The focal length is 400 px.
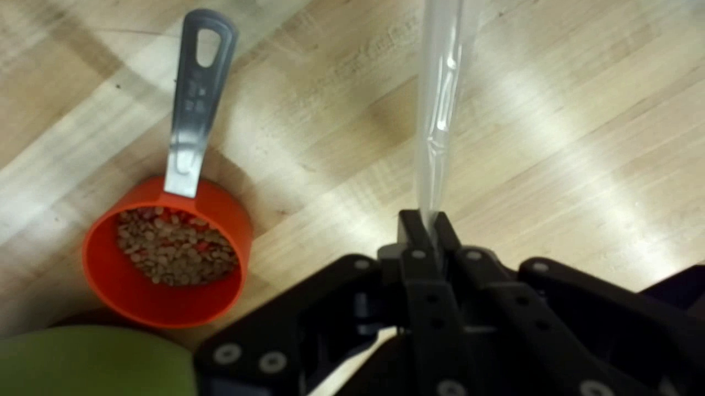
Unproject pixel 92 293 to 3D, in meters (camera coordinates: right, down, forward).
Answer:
(-0.152, 0.056, 0.236)

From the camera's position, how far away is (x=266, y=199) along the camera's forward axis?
0.216 m

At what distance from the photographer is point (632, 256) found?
254 millimetres

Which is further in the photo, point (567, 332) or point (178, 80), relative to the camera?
point (178, 80)

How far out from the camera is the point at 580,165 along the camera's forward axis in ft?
0.721

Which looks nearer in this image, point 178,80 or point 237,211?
point 178,80

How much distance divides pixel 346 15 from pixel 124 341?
19.0cm

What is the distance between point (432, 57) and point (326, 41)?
5.6cm

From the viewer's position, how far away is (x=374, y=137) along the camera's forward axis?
8.03 inches

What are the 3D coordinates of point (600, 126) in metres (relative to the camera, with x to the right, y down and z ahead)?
(0.128, -0.037, 0.210)

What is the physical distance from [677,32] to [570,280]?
15.6 centimetres

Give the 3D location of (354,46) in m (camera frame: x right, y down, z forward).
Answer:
(0.001, -0.069, 0.183)

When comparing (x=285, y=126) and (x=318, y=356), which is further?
(x=285, y=126)

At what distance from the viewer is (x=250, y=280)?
24.0cm

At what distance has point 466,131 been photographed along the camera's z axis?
0.206m

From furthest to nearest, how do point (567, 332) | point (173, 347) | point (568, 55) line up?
point (173, 347) → point (568, 55) → point (567, 332)

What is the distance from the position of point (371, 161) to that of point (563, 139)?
0.332ft

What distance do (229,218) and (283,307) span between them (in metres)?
0.103

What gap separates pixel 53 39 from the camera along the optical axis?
0.173m

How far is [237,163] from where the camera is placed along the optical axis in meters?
0.205

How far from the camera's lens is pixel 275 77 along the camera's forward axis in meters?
0.187

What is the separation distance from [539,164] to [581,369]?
163mm

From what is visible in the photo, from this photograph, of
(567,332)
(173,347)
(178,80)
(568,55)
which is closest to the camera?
(567,332)
